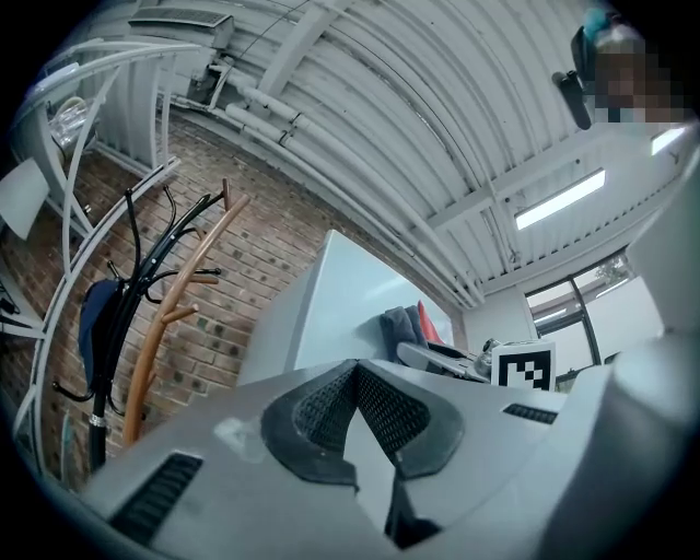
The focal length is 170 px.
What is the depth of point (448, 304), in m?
2.345
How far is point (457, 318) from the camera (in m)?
2.443
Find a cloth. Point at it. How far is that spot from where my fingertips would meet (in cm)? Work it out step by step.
Where the fingertips would meet: at (365, 356), depth ≈ 11.0 cm
Cloth: at (399, 324), depth ≈ 21.8 cm
Forward = object depth - fingertip depth = 21.8 - 11.0 = 10.8 cm
Right of the fingertips ≈ 5.5 cm
Down from the fingertips ≈ 0.7 cm
Distance = √(forward² + right² + down²) = √(10.8² + 5.5² + 0.7²) = 12.1 cm
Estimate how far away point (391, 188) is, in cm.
111.7
